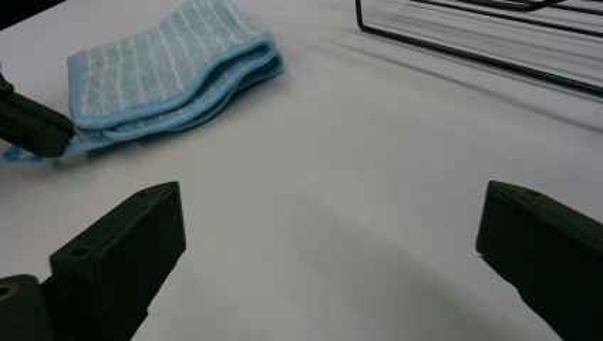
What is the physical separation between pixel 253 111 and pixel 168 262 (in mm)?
154

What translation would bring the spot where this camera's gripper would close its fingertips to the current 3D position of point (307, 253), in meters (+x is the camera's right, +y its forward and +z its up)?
(-0.006, 0.034, -0.033)

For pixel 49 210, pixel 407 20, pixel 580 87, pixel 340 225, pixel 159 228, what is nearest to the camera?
pixel 159 228

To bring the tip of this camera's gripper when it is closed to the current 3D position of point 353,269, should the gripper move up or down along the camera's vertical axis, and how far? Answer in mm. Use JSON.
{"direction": "down", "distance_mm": 38}

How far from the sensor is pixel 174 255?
85 millimetres

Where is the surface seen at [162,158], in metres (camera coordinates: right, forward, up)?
(-0.094, 0.210, 0.008)

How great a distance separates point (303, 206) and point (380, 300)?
59mm

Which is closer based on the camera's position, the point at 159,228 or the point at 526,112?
the point at 159,228

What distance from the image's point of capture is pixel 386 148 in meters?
0.18

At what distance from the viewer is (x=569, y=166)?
0.15 metres

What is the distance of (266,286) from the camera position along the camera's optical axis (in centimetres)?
14.1

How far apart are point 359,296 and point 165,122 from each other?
0.17 m

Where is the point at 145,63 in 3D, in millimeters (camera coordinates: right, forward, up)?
(-127, 253, 88)

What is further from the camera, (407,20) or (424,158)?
(407,20)

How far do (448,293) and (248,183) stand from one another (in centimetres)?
11.5

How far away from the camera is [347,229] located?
15.0 cm

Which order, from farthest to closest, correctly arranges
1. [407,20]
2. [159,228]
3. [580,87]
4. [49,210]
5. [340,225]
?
1. [407,20]
2. [49,210]
3. [580,87]
4. [340,225]
5. [159,228]

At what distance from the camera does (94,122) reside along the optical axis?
0.671 feet

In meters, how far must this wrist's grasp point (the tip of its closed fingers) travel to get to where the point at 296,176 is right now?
0.07

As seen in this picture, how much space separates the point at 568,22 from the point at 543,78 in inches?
2.58

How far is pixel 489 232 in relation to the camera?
84 mm

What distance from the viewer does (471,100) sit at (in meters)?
0.18

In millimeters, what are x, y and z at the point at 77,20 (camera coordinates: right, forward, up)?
(-309, 424, 207)

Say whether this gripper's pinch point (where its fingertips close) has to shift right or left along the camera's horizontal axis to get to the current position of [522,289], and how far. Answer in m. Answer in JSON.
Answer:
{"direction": "right", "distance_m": 0.046}

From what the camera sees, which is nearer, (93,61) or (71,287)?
(71,287)

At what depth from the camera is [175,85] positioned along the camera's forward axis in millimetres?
221

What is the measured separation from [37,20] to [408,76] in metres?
0.55
